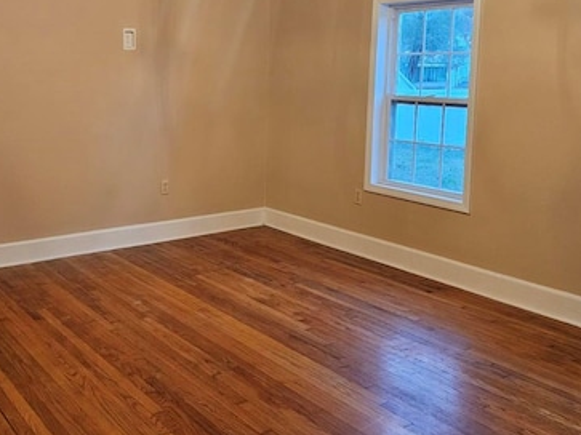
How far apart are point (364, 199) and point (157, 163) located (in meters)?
1.60

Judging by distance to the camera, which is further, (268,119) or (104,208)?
(268,119)

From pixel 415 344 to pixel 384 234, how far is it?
144 cm

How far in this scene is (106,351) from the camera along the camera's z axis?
3092 millimetres

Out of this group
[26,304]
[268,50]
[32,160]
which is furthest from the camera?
[268,50]

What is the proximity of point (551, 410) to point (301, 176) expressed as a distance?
2.89 metres

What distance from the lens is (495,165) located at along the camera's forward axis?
4.03 metres

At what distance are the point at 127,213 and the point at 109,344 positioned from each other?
1858 mm

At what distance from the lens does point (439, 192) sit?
446 centimetres

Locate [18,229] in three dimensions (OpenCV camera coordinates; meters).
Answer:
(-1.89, 0.09, 4.33)

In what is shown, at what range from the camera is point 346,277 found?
4.40 meters

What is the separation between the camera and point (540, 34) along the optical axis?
370 cm

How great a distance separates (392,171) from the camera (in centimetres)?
477

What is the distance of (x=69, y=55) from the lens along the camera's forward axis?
4319 mm

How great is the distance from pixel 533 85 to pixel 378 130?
3.96 feet

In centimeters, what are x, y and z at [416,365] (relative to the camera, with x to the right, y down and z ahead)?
(57, 68, 317)

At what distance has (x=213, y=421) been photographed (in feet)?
8.40

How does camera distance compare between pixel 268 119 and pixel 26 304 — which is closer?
pixel 26 304

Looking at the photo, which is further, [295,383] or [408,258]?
[408,258]

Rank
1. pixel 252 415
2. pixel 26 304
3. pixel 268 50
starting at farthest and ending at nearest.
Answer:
pixel 268 50, pixel 26 304, pixel 252 415

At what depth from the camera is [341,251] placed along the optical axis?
5.01 m

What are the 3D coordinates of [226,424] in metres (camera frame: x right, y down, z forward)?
(-0.25, 0.79, 2.54)

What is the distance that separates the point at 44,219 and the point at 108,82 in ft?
3.61
